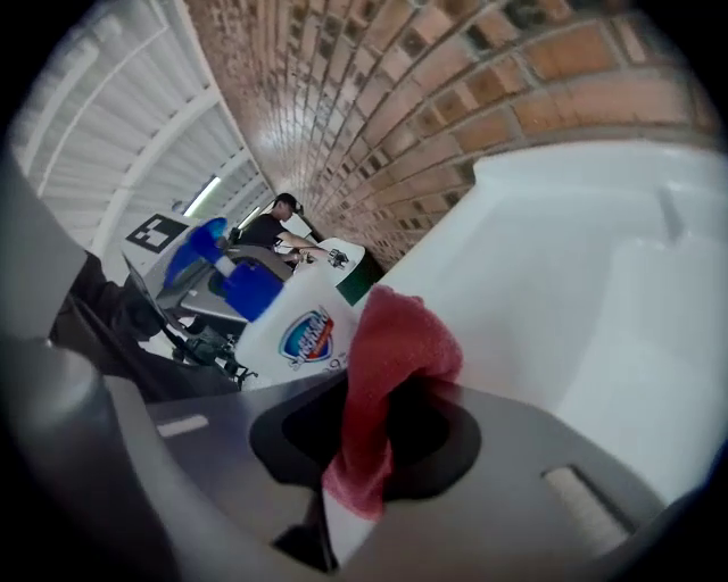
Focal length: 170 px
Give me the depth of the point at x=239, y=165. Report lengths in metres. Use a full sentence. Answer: The point at x=239, y=165 sits 2.803 metres from the camera.
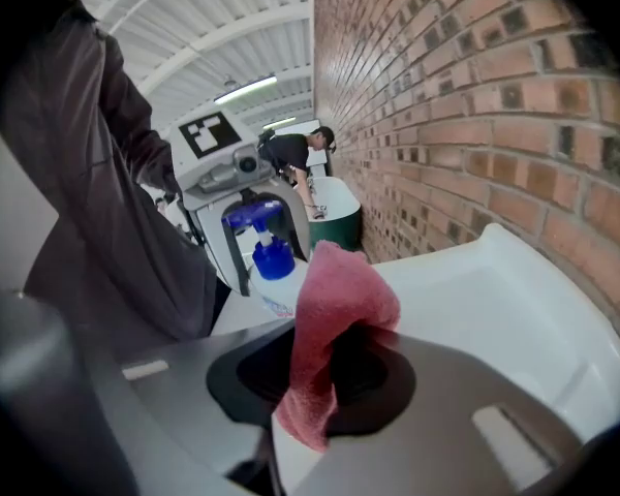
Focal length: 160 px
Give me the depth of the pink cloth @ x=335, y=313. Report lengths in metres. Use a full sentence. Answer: The pink cloth @ x=335, y=313 sits 0.073 metres from the camera.
